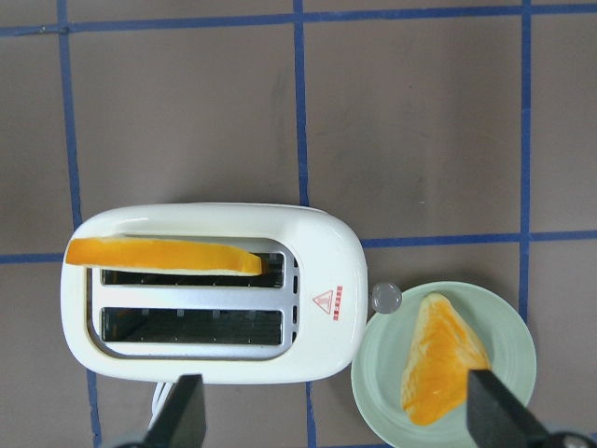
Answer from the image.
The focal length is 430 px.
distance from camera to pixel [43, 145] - 46 cm
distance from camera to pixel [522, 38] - 45 cm
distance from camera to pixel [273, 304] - 31 cm
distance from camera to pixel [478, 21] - 45 cm
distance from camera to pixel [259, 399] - 49 cm
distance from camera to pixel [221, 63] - 45 cm
